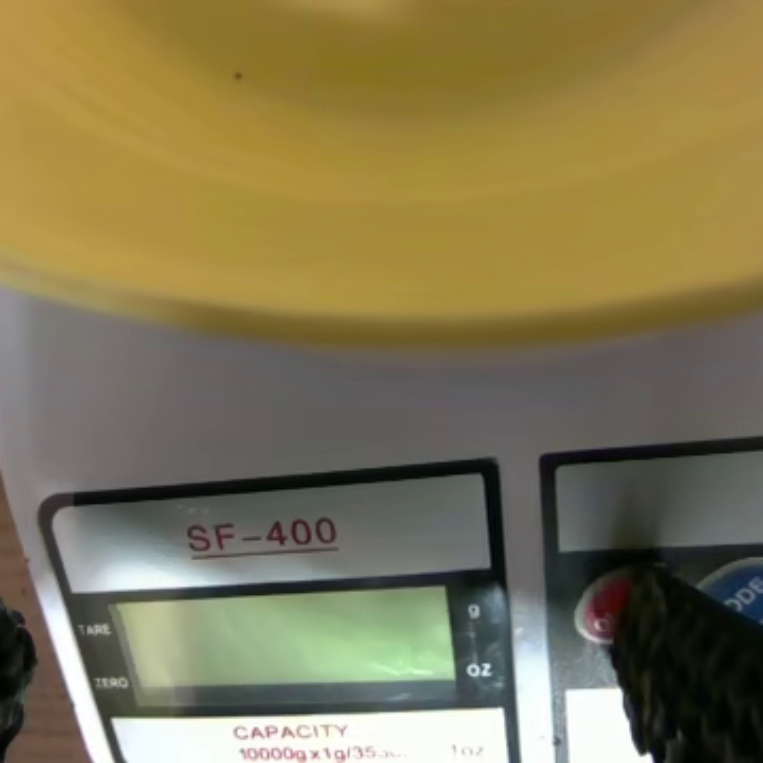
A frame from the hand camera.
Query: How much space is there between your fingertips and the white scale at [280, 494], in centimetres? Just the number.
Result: 1.9
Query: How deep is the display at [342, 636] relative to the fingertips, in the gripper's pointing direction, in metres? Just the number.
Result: 0.006
